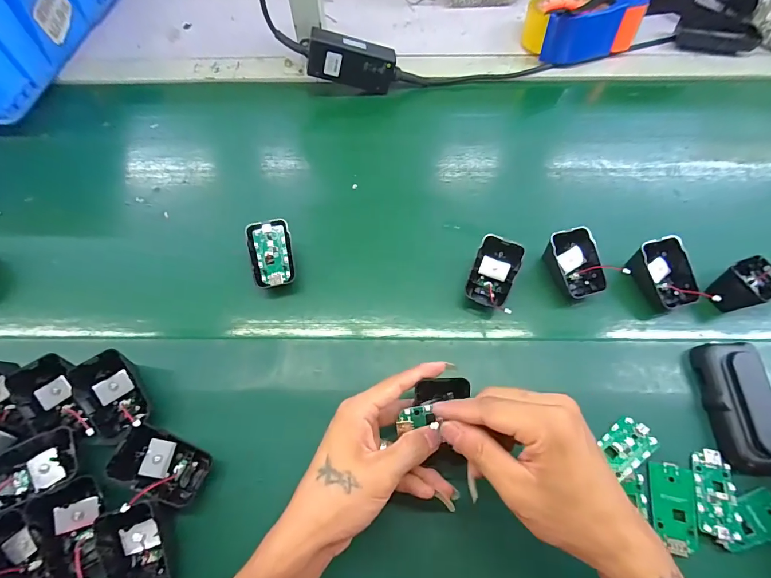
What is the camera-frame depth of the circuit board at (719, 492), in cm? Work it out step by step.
Opposite edges: (711, 449), (722, 545)
True size parallel to the image plane: about 7.8 cm
Size in the image = sqrt((722 - 711)^2 + (545 - 449)^2) = 97 px
Focal length: about 370 px
Distance from the camera = focal length * true size / size in the image = 370 * 7.8 / 97 = 29.8 cm
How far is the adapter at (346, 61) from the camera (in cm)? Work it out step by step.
Opposite edges: (308, 50), (395, 74)
True size parallel to the image plane: about 12.3 cm
Size in the image = sqrt((395 - 308)^2 + (74 - 50)^2) = 90 px
Distance from the camera = focal length * true size / size in the image = 370 * 12.3 / 90 = 50.6 cm
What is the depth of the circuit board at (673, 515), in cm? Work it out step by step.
Opposite edges: (670, 463), (677, 556)
True size parallel to the image plane: about 7.6 cm
Size in the image = sqrt((677 - 670)^2 + (556 - 463)^2) = 93 px
Distance from the camera = focal length * true size / size in the image = 370 * 7.6 / 93 = 30.2 cm
